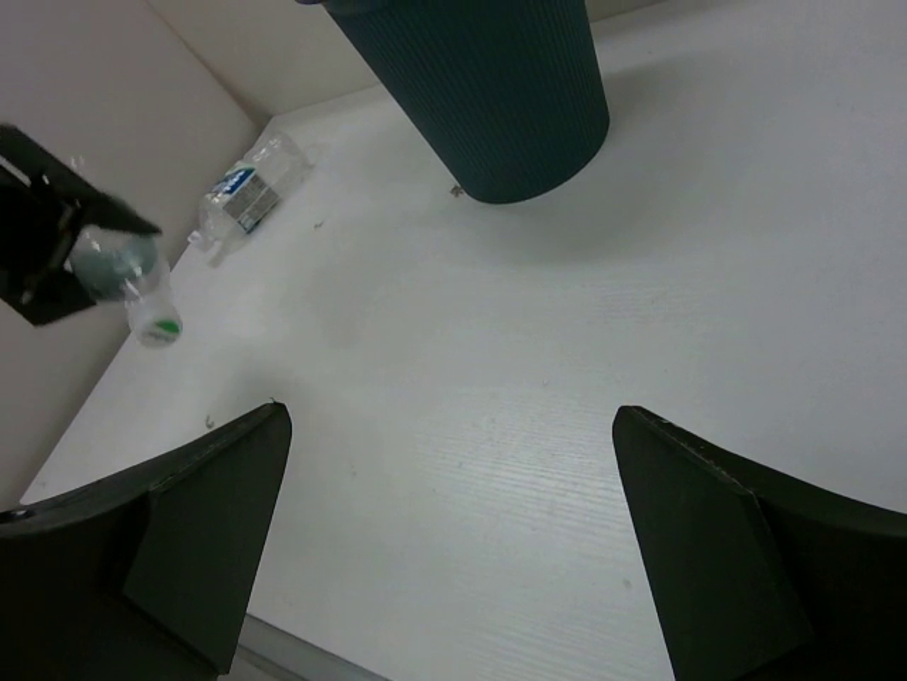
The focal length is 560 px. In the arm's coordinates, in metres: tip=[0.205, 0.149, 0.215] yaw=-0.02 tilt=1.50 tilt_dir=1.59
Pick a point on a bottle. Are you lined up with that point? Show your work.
Bottle: at (121, 268)
Going straight down, the gripper lands at: (628, 590)
Offset right in the picture ≈ -0.303 m
Offset up in the picture ≈ 0.219 m
Picture right, in the arm's axes = (cos(yaw), sin(yaw)) = (cos(-0.02), sin(-0.02)) = (1.000, -0.020)
Picture up, in the arm's axes = (-sin(yaw), cos(yaw)) = (0.020, 1.000)
Move = offset right × picture right + offset up × picture up = -0.303 × (1.000, -0.020) + 0.219 × (0.020, 1.000) = (-0.299, 0.225) m
Target = tip + move = (0.205, 0.149) + (-0.299, 0.225) = (-0.094, 0.374) m
Length of the move = √((-0.299)² + 0.225²) = 0.374 m
Lined up (within 0.02 m)? 0.374 ≥ 0.02, so no
